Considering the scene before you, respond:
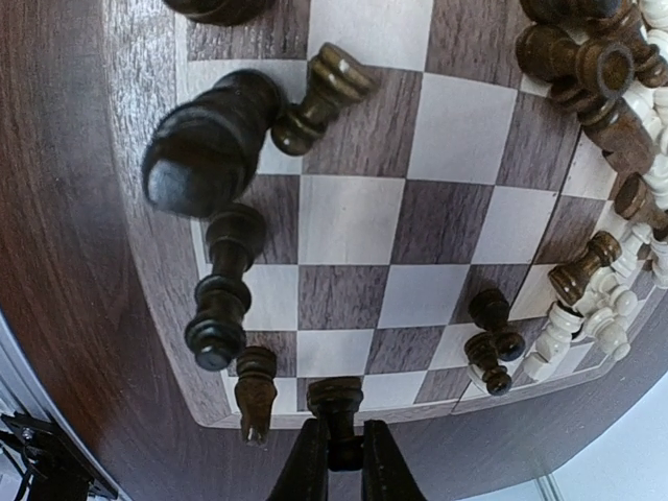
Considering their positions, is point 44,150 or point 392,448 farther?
point 44,150

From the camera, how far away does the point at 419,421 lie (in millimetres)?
238

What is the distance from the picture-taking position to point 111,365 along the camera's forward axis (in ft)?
0.550

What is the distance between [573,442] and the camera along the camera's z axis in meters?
0.390

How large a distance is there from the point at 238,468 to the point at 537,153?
313mm

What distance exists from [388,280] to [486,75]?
0.072 m

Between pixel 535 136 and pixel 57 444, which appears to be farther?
pixel 57 444

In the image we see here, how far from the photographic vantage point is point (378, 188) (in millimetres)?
99

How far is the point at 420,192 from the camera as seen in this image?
10.1cm

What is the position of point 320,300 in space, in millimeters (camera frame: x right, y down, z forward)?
(-6, 18, 121)

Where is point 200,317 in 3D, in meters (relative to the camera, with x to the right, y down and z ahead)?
(-0.027, 0.014, 0.064)

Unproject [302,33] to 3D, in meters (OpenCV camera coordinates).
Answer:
(-0.009, -0.051, 0.073)

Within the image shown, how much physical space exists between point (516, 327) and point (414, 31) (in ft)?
0.424

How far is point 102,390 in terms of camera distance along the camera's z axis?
18.2 cm

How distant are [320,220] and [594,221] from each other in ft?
0.357

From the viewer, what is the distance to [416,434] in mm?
253

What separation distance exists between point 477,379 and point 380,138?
11.5cm

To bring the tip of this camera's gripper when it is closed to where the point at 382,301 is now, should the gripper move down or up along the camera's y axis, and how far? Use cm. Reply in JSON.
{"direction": "up", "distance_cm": 3.6}

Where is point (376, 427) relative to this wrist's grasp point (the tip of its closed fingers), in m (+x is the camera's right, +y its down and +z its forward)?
(0.008, -0.008, -0.009)

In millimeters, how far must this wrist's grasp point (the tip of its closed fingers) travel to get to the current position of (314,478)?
30

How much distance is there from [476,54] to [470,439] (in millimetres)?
318

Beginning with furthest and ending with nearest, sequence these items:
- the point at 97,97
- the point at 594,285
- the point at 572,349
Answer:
the point at 572,349 > the point at 594,285 > the point at 97,97

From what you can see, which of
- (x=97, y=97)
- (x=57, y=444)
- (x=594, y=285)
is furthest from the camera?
(x=57, y=444)

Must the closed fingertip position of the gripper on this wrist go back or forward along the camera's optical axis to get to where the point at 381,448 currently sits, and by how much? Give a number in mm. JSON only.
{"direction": "back", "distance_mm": 17}

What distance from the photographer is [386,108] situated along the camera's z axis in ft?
0.283

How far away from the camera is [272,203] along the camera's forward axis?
9.8cm
